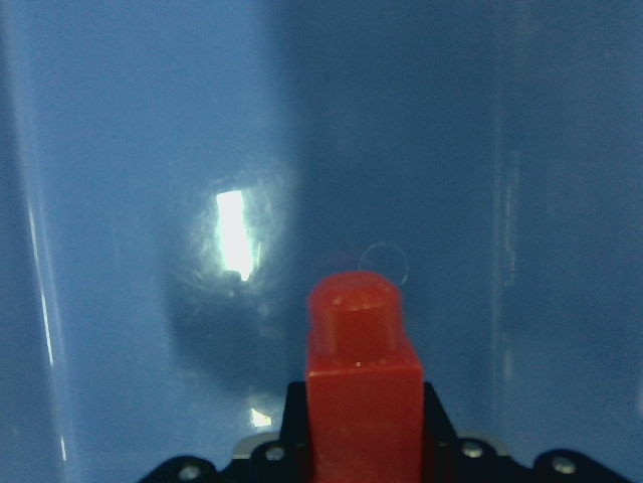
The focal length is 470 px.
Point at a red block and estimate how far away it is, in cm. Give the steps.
Location: (365, 379)
Edge pixels: (306, 377), (422, 377)
Span in pixels = 422 − 306 = 116 px
Actual span ≈ 3.0 cm
Distance = focal length × actual span ÷ span in pixels = 470 × 3.0 ÷ 116 = 12.2 cm
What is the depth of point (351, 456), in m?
0.117
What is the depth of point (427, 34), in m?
0.136
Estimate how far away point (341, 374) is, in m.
0.119
